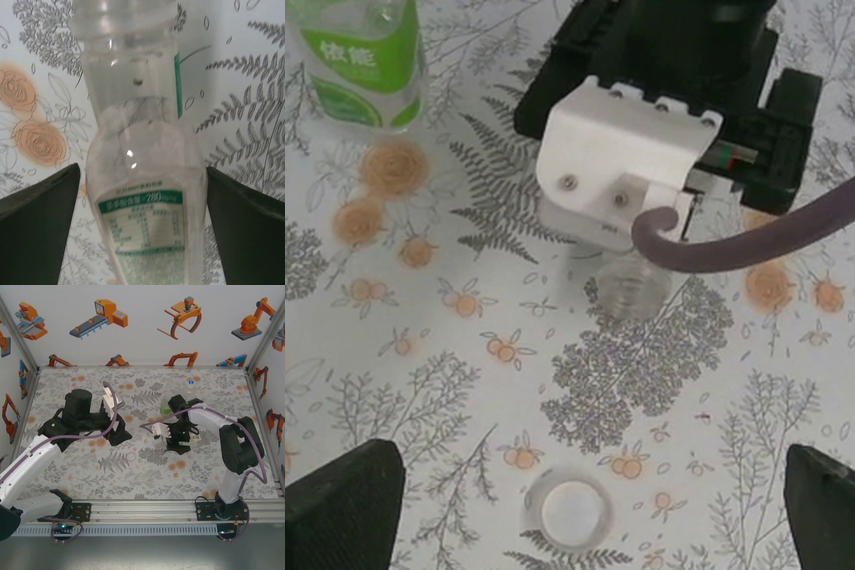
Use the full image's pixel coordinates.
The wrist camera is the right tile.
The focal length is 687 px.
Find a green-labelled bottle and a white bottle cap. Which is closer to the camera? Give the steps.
Green-labelled bottle: at (354, 46), depth: about 32.9 cm
White bottle cap: at (570, 513), depth: about 37.4 cm
Depths: 32.9 < 37.4
Closer: green-labelled bottle
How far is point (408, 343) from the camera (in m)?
0.390
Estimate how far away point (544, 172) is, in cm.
25.6
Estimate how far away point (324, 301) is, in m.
0.390
